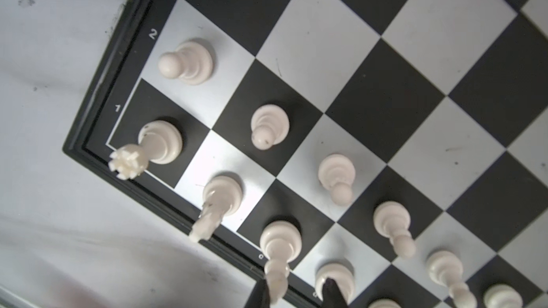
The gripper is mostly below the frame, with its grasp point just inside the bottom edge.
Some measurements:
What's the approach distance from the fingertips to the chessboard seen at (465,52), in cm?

I'd say 4.6 centimeters.

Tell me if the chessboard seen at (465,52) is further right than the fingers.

Yes

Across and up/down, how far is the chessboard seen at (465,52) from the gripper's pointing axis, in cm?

Move 6.9 centimeters right and 7.1 centimeters up.

